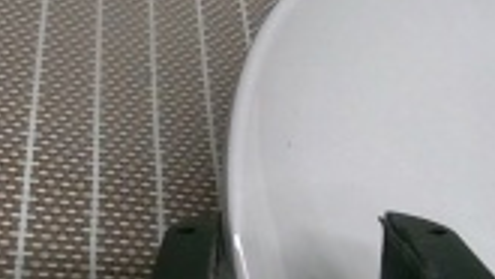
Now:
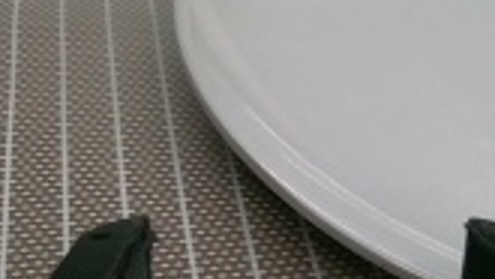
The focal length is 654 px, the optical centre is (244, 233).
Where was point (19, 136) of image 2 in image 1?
out of view
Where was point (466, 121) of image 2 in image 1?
out of view
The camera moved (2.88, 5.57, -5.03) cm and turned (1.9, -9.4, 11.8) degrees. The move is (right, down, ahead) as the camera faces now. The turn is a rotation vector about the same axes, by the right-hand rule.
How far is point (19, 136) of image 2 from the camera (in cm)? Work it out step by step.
In image 1: out of view, so can't triangulate
Depth ≈ 15.7 cm
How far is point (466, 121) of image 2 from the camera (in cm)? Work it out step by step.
In image 1: out of view, so can't triangulate
Depth ≈ 16.5 cm
